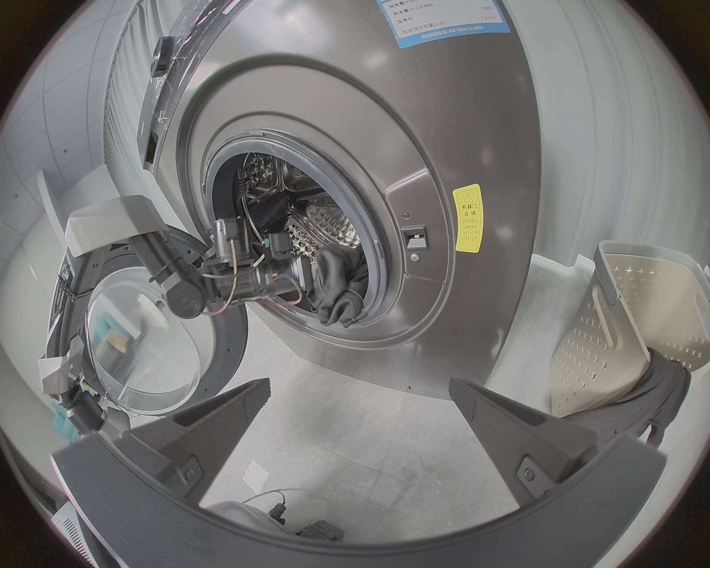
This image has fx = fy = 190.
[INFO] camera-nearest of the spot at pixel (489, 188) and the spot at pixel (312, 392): The spot at pixel (489, 188).
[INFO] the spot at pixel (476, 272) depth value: 153mm.
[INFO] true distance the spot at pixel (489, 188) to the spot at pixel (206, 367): 575mm.
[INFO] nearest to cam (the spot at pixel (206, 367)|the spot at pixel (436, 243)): The spot at pixel (436, 243).
